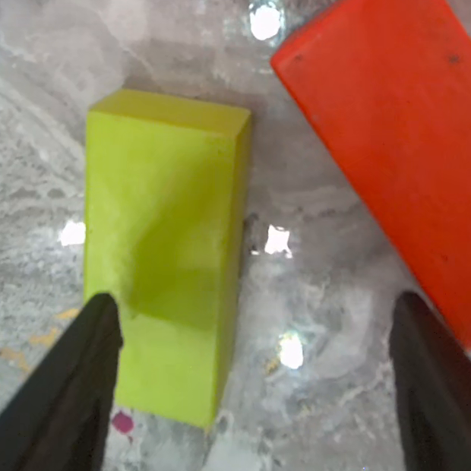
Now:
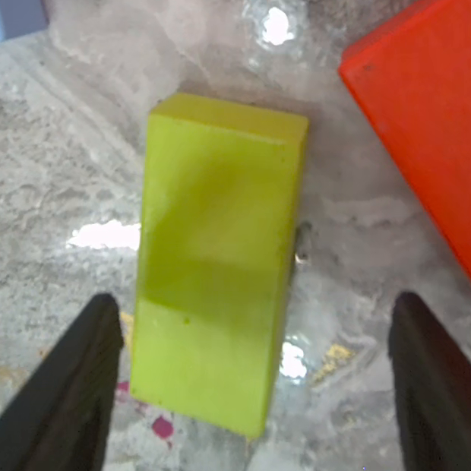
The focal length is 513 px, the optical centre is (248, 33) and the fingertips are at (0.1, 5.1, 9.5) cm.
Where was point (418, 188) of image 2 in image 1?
[351, 177]
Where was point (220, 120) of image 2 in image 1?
[161, 116]
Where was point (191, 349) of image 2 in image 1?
[141, 344]
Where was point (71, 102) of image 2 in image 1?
[19, 101]
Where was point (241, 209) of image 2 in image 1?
[184, 203]
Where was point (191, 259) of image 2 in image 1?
[137, 254]
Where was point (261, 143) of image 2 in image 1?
[201, 138]
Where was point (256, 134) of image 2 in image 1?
[196, 129]
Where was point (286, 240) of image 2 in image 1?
[230, 232]
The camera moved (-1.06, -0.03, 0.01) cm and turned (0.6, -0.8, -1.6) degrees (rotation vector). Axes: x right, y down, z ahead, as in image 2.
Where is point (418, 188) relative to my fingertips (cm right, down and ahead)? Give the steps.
In image 1: (351, 177)
Lens distortion: small
Without the rotation = (351, 177) rotated by (-0.6, 0.8, 1.6) degrees = (355, 186)
Parallax in x = 355 - 418 = -63 px
Pixels from centre = 355 - 248 = 107 px
Depth = (focal length * move right - pixels from centre * move ahead) / parallax = (513 * (-1.06) - 107 * 0.01) / (-63) = (-543.78 - 1.07) / (-63) = -544.85 / (-63) = 8.6 cm
Right of the camera = (x - centre x) * depth / focal length = (418 - 248) * 8.6 / 513 = 2.8 cm
Down from the camera = (y - centre y) * depth / focal length = (188 - 33) * 8.6 / 513 = 2.6 cm
Offset = (right, down, depth) - fingertips = (2.8, 2.6, 8.6) - (0.1, 5.1, 9.5) = (2.7, -2.5, -0.9) cm
If I closed now, would that point be between the fingertips? no
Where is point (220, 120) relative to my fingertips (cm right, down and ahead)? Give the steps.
In image 1: (161, 116)
Lens distortion: small
Without the rotation = (161, 116) rotated by (-0.6, 0.8, 1.6) degrees = (166, 119)
Parallax in x = 166 - 220 = -54 px
Pixels from centre = 166 - 248 = -82 px
Depth = (focal length * move right - pixels from centre * move ahead) / parallax = (513 * (-1.06) - (-82) * 0.01) / (-54) = (-543.78 - (-0.82)) / (-54) = -542.96 / (-54) = 10.1 cm
Right of the camera = (x - centre x) * depth / focal length = (220 - 248) * 10.1 / 513 = -0.6 cm
Down from the camera = (y - centre y) * depth / focal length = (120 - 33) * 10.1 / 513 = 1.7 cm
Offset = (right, down, depth) - fingertips = (-0.6, 1.7, 10.1) - (0.1, 5.1, 9.5) = (-0.7, -3.4, 0.6) cm
If I closed now, would that point be between the fingertips? no
